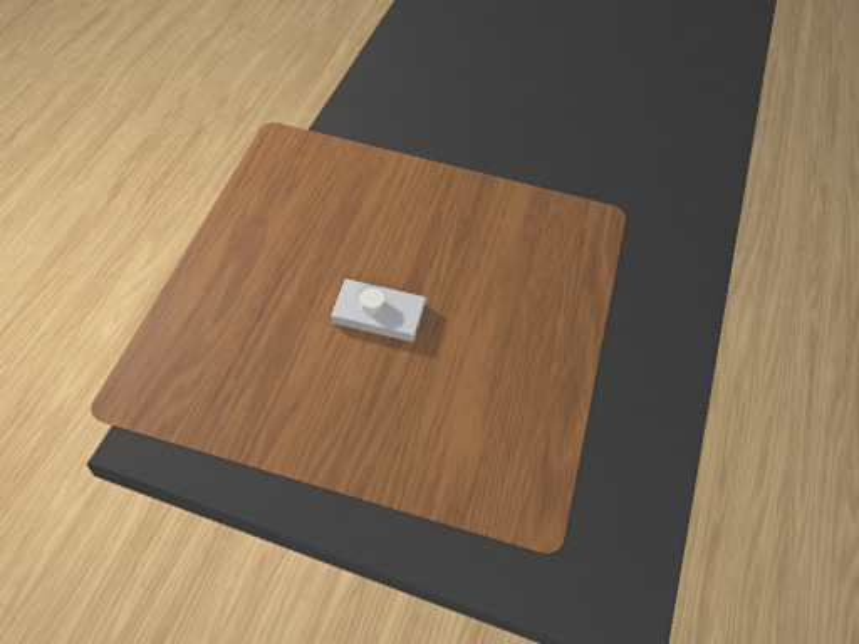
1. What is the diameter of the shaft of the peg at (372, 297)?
about 2.5 centimeters
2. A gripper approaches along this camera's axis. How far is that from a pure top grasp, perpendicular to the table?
about 35°
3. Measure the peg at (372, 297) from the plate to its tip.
about 1.2 centimeters
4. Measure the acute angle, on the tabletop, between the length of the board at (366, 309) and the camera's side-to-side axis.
about 13°
